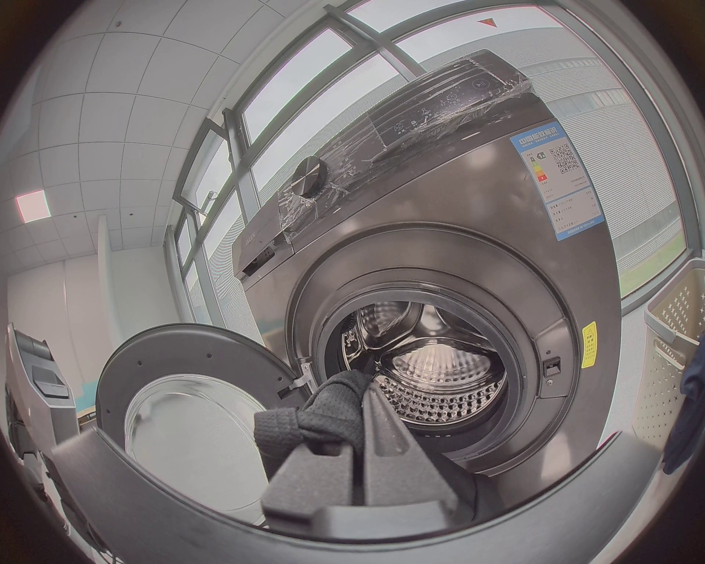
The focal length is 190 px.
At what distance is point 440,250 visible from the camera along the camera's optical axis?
19.2cm

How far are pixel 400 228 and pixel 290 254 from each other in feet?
0.581

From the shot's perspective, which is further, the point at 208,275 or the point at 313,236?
the point at 208,275

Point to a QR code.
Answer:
(565, 156)

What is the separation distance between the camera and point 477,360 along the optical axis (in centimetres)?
44.6

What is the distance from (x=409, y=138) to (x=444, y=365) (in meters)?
0.547

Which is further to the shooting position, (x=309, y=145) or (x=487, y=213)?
(x=309, y=145)

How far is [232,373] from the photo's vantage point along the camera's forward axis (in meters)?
0.268

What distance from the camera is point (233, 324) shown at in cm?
195.2

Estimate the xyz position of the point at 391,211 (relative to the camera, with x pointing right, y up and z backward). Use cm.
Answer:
(4.3, 7.8, -20.2)

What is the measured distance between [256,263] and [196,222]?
2955mm

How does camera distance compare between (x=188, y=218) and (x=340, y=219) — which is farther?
(x=188, y=218)

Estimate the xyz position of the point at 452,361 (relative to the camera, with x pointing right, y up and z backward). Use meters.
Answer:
(0.281, -0.229, -0.480)

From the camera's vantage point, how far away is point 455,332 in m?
0.460

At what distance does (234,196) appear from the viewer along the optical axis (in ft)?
5.260

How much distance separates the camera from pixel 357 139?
0.201 metres

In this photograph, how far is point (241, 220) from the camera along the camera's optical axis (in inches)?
61.72

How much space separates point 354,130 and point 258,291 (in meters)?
0.332
